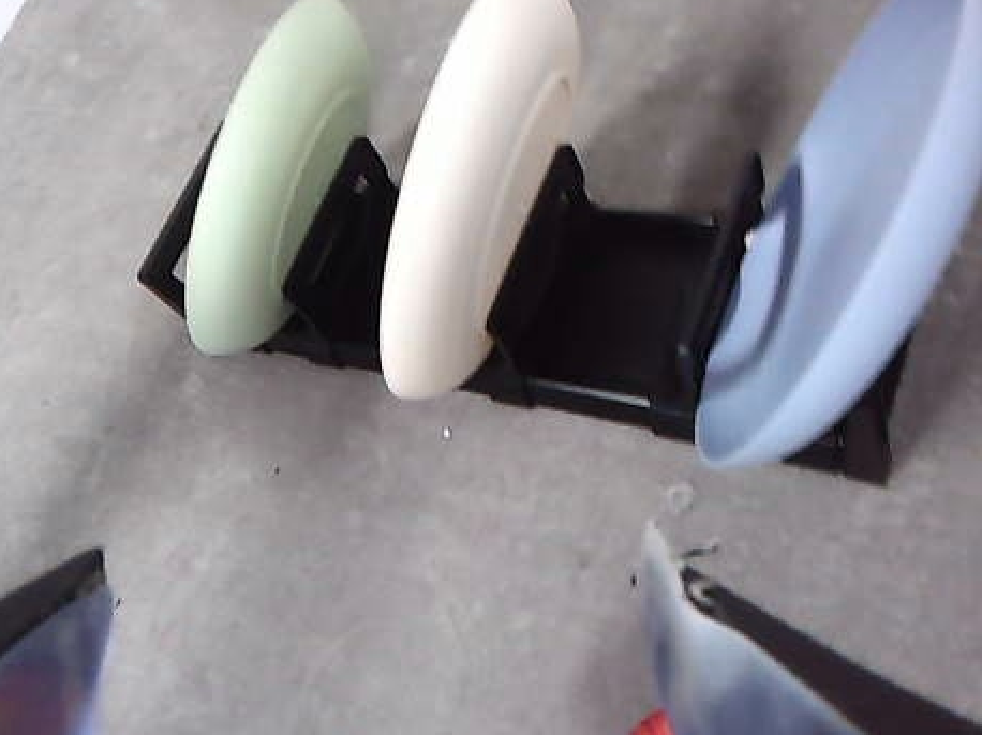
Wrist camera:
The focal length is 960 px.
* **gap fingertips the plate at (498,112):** 10 in
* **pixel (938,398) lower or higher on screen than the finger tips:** higher
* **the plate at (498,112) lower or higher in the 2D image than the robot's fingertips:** higher
